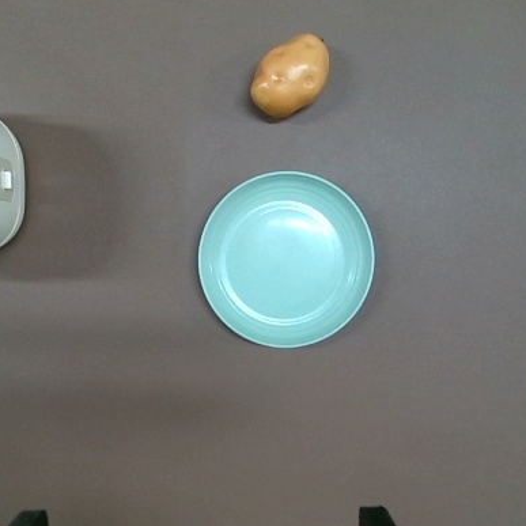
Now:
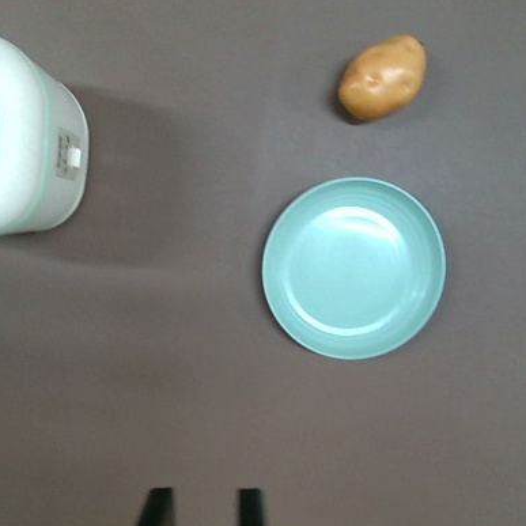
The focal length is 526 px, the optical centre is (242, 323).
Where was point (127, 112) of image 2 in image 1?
[58, 134]
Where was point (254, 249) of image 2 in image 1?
[192, 250]
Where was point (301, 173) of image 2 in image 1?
[227, 174]
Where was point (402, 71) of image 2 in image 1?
[305, 67]
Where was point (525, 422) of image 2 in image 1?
[477, 394]
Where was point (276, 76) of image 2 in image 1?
[193, 86]
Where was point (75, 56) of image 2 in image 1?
[5, 88]
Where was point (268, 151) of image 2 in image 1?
[194, 157]
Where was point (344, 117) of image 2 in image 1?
[261, 117]
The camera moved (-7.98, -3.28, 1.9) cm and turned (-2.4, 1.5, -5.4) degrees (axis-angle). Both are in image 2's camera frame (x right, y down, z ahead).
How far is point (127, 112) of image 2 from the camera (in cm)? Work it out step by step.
Same point in image 1: (58, 134)
Lens distortion: small
Corrected for the turn = (58, 134) rotated by (2.4, -1.5, 5.4) degrees = (59, 89)
Parallax in x = 59 − 127 = -68 px
Pixels from centre = 59 − 242 = -183 px
Depth = (focal length × move right − pixels from centre × move ahead) / parallax = (526 × (-7.98) − (-183) × 1.9) / (-68) = (-4197.48 − (-347.7)) / (-68) = -3849.78 / (-68) = 56.6 cm
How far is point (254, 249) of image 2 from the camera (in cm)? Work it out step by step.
Same point in image 1: (192, 250)
Lens distortion: small
Corrected for the turn = (192, 250) rotated by (2.4, -1.5, 5.4) degrees = (186, 222)
Parallax in x = 186 − 254 = -68 px
Pixels from centre = 186 − 242 = -56 px
Depth = (focal length × move right − pixels from centre × move ahead) / parallax = (526 × (-7.98) − (-56) × 1.9) / (-68) = (-4197.48 − (-106.4)) / (-68) = -4091.08 / (-68) = 60.2 cm
